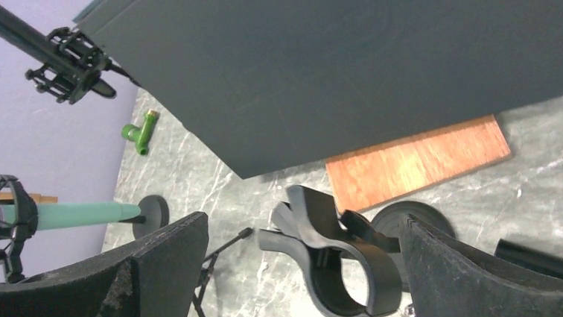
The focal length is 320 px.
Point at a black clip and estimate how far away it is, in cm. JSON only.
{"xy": [311, 238], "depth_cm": 19.7}
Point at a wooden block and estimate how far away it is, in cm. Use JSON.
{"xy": [377, 173], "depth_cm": 42.6}
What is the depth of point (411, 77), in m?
0.331
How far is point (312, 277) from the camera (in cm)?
19.6
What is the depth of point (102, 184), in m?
0.808
